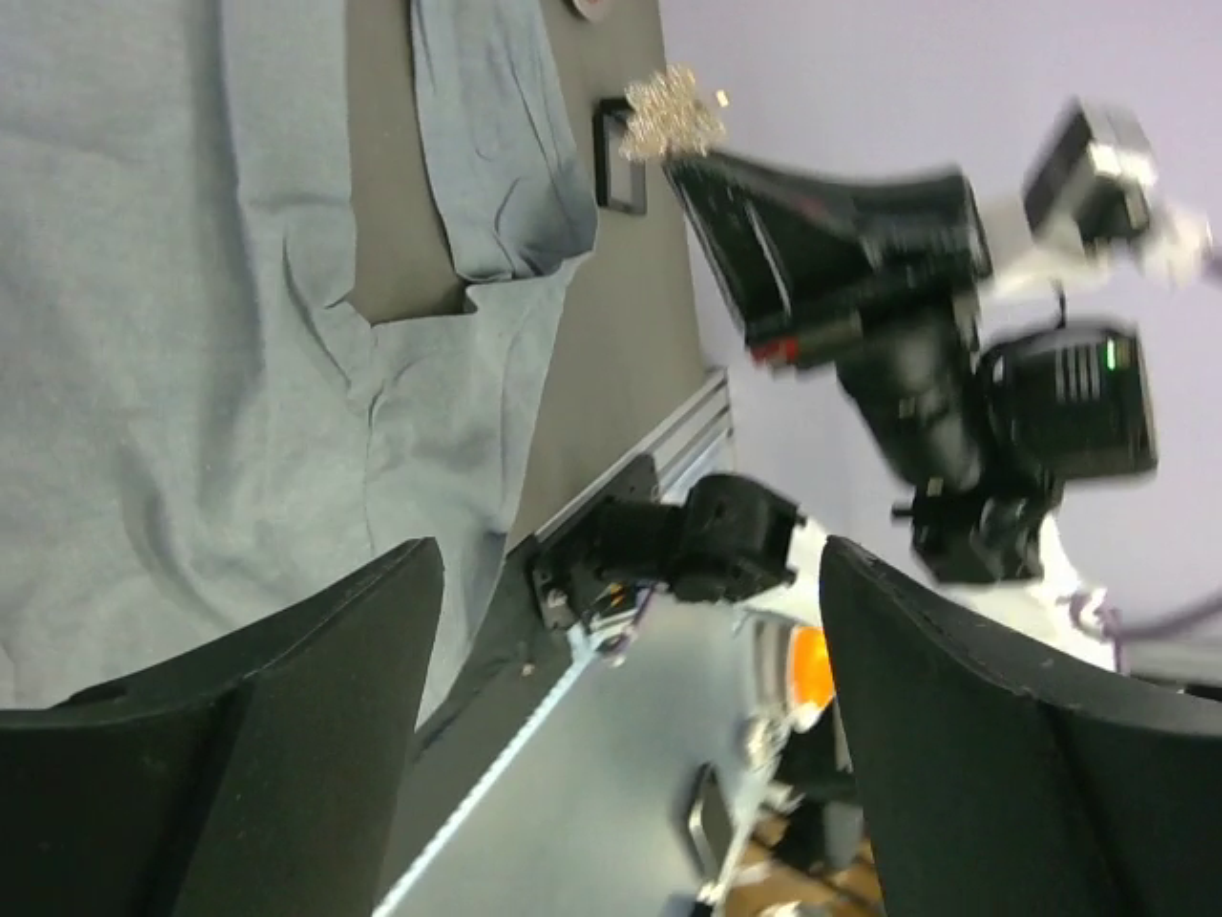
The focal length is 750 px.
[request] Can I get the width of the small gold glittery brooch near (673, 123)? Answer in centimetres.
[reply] 3.4 centimetres
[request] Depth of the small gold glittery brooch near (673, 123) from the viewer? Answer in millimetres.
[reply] 290 millimetres
